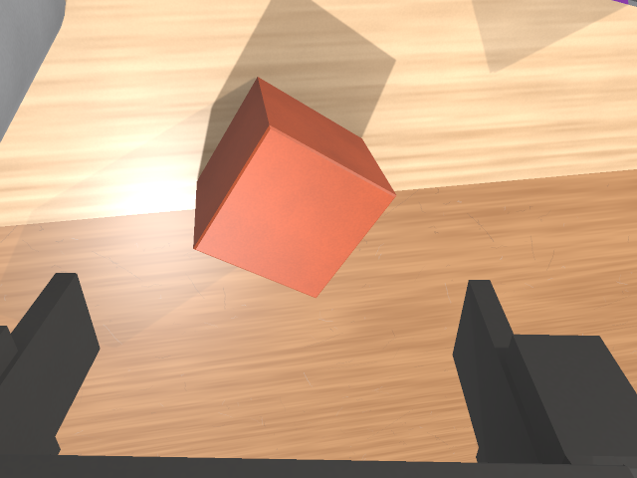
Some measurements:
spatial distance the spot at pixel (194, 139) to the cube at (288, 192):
6.1 cm
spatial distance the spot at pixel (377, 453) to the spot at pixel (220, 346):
15.8 cm
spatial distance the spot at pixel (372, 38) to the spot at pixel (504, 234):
12.7 cm
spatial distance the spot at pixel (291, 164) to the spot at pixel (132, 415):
20.7 cm
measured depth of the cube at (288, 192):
17.0 cm
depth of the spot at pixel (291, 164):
16.5 cm
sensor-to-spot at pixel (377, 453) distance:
35.9 cm
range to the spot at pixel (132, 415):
29.5 cm
